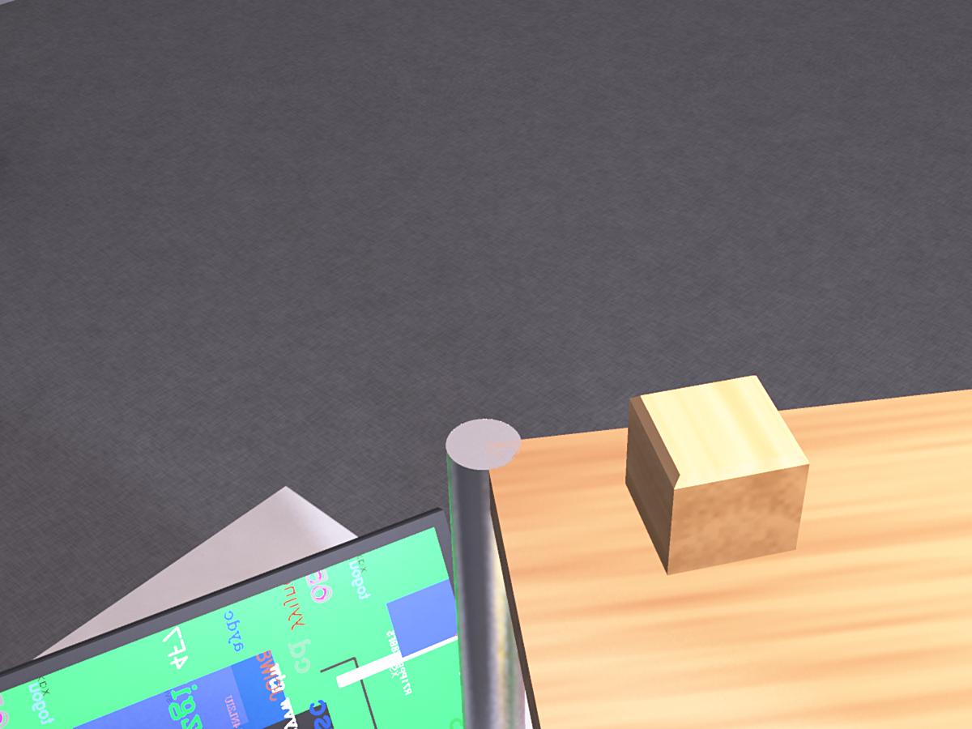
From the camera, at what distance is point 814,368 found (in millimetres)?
2277

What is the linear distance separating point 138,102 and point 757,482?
9.749 feet

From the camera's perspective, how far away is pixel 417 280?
249.6 cm

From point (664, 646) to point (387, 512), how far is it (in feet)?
6.027

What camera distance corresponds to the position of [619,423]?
7.178 ft

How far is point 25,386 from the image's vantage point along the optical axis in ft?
7.530

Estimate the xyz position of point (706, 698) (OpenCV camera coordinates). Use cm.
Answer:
(3.5, 5.2, 22.1)

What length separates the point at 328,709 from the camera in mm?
842

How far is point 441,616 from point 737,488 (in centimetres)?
65.4

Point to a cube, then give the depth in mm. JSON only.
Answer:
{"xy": [714, 474], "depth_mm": 227}

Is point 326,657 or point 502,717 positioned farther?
point 326,657

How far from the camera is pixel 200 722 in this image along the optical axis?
2.668 feet

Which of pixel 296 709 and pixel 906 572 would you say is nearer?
pixel 906 572

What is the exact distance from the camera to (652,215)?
2.638 m

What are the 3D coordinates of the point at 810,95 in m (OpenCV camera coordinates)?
(0.685, -0.569, 2.981)

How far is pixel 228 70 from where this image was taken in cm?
313.6

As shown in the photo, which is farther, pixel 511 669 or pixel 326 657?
pixel 326 657

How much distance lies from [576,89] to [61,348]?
1254 millimetres
